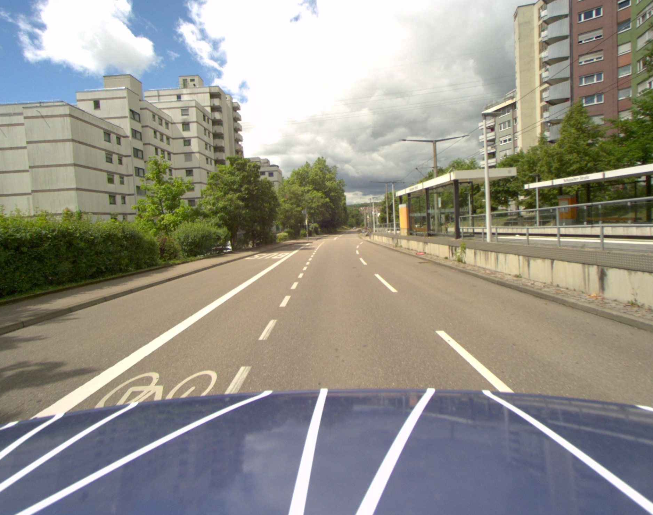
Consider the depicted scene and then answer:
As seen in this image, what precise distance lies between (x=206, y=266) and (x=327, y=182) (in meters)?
64.3

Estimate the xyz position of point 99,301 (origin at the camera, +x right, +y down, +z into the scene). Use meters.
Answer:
(-5.63, 1.07, 7.93)

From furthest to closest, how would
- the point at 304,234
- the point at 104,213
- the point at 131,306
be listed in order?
the point at 304,234
the point at 104,213
the point at 131,306

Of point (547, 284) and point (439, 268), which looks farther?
point (439, 268)

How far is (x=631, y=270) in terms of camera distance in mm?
5139

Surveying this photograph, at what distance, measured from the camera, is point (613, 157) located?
27.4 metres

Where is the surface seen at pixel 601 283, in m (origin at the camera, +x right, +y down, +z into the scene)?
(4.90, 0.45, 5.74)

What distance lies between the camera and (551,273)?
6988 mm

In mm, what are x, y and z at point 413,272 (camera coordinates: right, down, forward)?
(3188, 518, 11717)

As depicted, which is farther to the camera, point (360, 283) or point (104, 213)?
point (104, 213)

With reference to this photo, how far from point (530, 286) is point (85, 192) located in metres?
44.7

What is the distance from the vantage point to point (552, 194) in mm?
29867

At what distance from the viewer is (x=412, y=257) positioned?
16.6 m

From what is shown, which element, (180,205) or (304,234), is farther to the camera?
(304,234)

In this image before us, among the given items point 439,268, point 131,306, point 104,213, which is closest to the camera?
point 131,306

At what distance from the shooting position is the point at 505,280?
29.1ft

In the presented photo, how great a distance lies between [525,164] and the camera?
34.9 m

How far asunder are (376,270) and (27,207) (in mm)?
46075

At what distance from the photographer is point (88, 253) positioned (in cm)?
986

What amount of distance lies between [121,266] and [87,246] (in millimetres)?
1874

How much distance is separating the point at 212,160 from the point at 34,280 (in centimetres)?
6010

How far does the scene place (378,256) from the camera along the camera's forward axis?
1826 centimetres

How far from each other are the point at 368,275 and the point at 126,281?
8555 mm
